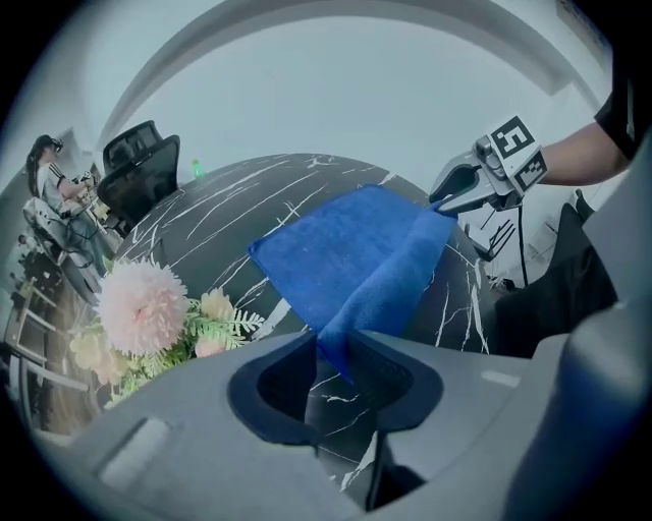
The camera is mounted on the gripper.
**Tell me how far into the scene the towel @ (x=346, y=254) sits, measured from the camera.
Options: 12 inches | 5 inches | 8 inches | 3 inches**
8 inches

**Could you estimate how far point (x=198, y=155) is from the camera?
Options: 61 inches | 32 inches**
32 inches

**Give me the range from the camera to point (x=263, y=332).
Options: 3 inches | 18 inches | 5 inches | 10 inches**
5 inches

**How far into the scene is point (x=366, y=267), counting from the camera?
Options: 7 inches | 5 inches**
7 inches

**Report the point-to-point distance between the towel @ (x=346, y=254) and point (x=217, y=151).
Options: 158 inches | 87 inches | 48 inches**
48 inches

**Point (x=275, y=168) is how far from point (x=270, y=178)?
Options: 3 inches | 1 inch**
3 inches

**Is point (x=270, y=178) more than 30 inches from where the picture was taken?
Options: Yes | No**
No

